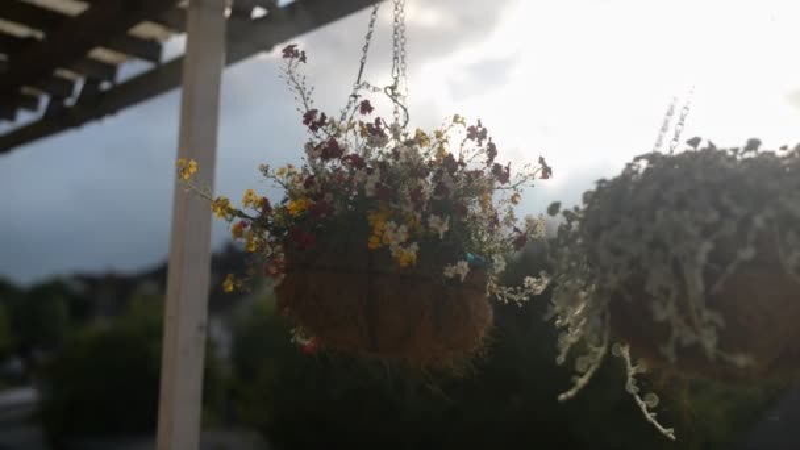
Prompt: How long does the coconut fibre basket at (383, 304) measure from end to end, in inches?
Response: About 13.4 inches, I think.

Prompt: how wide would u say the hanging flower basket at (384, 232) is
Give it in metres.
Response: It measures about 0.611 metres.

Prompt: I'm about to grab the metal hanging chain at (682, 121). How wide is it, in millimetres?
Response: Somewhere near 11 millimetres.

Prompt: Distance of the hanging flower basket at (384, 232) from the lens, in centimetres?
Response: Its depth is about 199.7 centimetres.

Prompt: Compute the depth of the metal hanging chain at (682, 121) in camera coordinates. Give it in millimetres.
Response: The camera is 1965 millimetres from the metal hanging chain at (682, 121).

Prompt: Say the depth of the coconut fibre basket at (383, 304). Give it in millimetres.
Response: Approximately 2012 millimetres.

